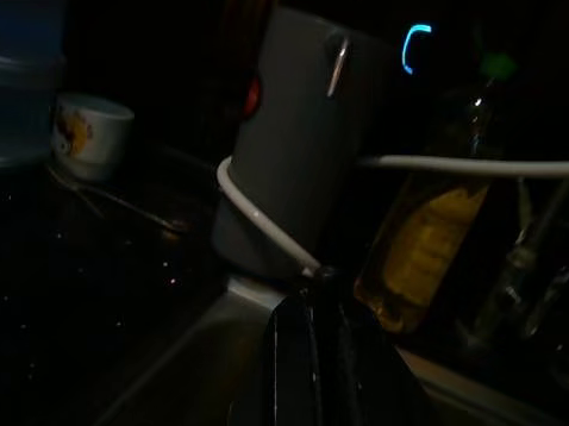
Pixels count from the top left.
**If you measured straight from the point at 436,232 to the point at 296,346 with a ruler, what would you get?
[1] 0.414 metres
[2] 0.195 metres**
1

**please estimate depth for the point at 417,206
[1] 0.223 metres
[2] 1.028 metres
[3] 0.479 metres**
3

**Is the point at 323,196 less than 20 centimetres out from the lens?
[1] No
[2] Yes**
1

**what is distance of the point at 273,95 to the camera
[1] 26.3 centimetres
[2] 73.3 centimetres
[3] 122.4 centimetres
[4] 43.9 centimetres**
4

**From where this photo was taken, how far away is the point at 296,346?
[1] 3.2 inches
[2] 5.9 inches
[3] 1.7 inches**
1

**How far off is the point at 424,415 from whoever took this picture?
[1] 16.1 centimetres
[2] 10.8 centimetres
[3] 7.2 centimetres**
3

